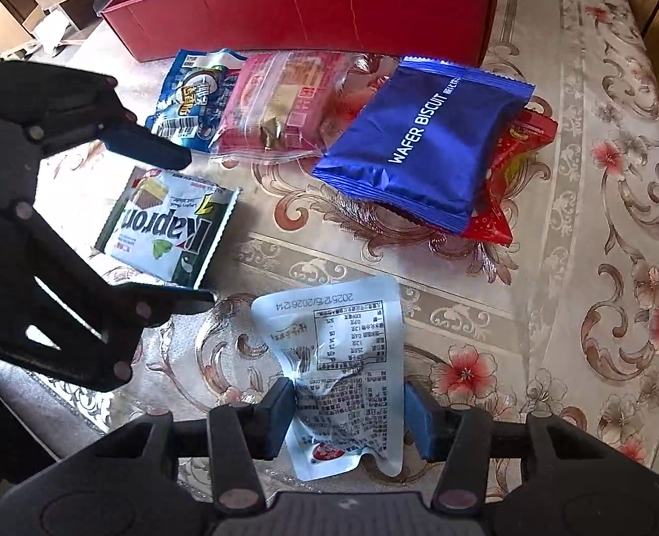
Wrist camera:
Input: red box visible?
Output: yes
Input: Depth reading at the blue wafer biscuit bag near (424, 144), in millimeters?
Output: 150
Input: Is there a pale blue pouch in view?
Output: yes
